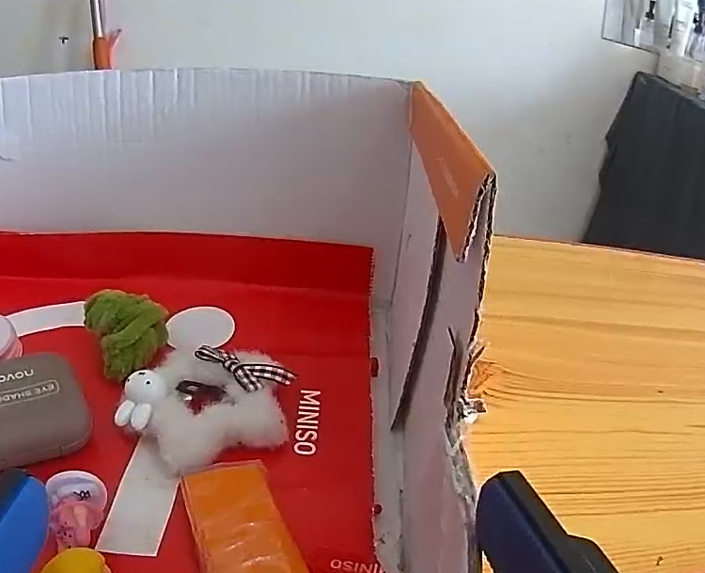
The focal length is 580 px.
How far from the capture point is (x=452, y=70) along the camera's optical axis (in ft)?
3.935

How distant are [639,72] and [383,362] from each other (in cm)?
126.3

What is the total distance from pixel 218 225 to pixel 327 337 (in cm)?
7.3

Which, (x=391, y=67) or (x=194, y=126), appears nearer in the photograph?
(x=194, y=126)

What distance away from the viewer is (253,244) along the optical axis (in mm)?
270

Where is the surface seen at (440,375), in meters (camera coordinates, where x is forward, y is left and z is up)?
(0.170, -0.026, -0.026)

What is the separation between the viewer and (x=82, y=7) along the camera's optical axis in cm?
107.2

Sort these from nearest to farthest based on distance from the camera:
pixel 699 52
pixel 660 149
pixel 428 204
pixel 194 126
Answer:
pixel 428 204, pixel 194 126, pixel 660 149, pixel 699 52

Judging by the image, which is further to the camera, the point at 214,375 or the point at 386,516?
the point at 214,375

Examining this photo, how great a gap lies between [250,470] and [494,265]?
23.9 cm

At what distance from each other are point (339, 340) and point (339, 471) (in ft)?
0.250

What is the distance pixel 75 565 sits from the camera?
4.76 inches

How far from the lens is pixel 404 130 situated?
246 mm

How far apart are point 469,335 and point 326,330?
0.123 meters

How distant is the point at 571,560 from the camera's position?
0.080m

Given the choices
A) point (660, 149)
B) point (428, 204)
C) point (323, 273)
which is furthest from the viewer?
point (660, 149)

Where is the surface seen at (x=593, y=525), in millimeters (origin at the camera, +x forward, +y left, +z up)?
(193, -94, -87)

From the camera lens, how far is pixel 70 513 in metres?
0.142

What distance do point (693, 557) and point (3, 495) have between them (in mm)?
228

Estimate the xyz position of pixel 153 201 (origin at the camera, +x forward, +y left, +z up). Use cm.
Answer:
(25.8, 9.2, 4.0)

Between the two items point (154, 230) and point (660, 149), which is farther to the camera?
point (660, 149)

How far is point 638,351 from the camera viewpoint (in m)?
0.303

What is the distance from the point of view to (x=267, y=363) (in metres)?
0.221
